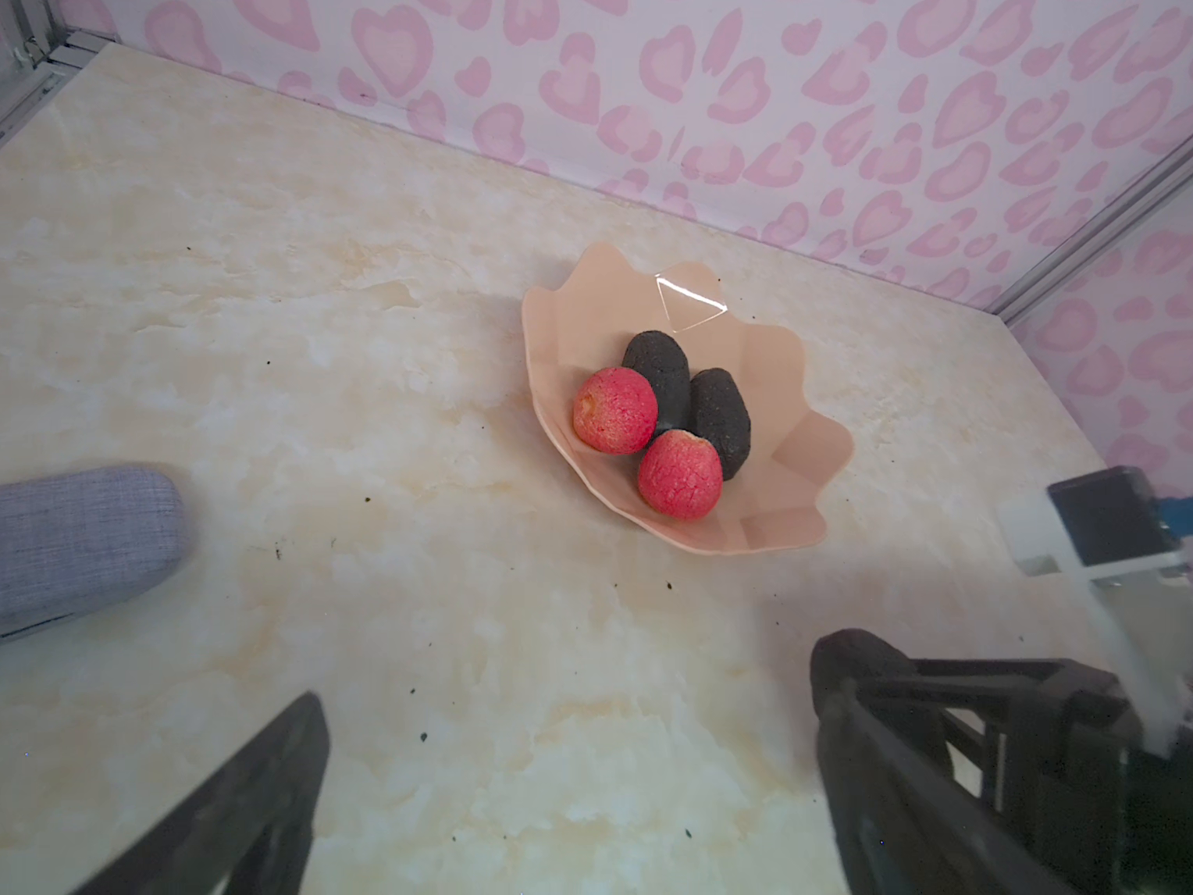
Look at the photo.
1. Would you mind estimating how wide the red fruit at pixel <615, 408> is (inches)?
Approx. 2.1 inches.
2. i need the depth for the fruit bowl
Use inches.
Approx. 15.9 inches.
3. At what distance from the camera does the red fruit at pixel <615, 408> appear (inches)?
Approx. 12.8 inches.
